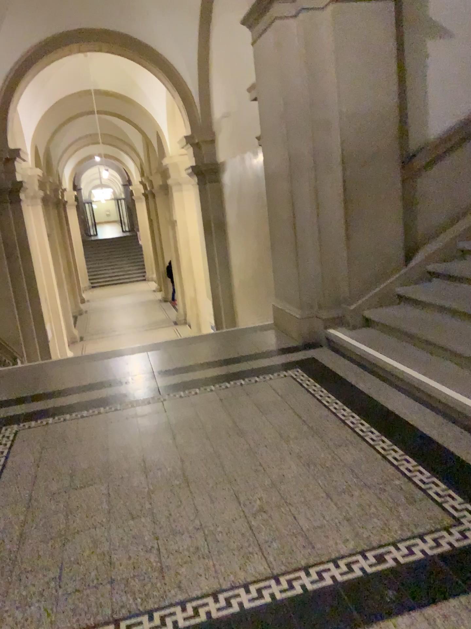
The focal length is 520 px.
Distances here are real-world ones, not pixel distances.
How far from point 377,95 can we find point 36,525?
12.9ft

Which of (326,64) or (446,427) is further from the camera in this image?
(326,64)

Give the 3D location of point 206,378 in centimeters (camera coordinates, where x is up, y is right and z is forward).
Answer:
(-59, -23, 432)

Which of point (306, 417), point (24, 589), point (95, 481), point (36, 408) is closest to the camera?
point (24, 589)

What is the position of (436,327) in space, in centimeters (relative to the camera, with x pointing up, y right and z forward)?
(-15, 154, 396)

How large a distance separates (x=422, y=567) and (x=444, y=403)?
4.62ft

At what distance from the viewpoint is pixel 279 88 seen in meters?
4.51

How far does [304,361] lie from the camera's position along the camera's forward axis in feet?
14.7

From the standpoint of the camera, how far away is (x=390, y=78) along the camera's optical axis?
4.31 metres

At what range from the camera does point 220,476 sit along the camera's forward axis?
273cm

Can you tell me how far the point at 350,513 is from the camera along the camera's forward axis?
2303mm

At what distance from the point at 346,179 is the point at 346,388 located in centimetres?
178

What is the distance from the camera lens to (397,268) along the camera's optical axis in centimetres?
466

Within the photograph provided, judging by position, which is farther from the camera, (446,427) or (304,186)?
(304,186)

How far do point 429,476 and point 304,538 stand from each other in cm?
75

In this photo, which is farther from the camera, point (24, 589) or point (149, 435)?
point (149, 435)

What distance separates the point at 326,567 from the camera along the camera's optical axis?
199 cm

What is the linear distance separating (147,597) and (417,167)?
4108 millimetres

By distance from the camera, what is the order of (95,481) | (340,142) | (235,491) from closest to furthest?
1. (235,491)
2. (95,481)
3. (340,142)

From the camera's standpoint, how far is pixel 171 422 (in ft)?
11.5

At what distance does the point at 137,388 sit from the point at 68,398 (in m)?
0.55

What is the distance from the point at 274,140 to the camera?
187 inches

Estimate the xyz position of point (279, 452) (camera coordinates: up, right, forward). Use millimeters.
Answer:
(-809, 254, 2926)
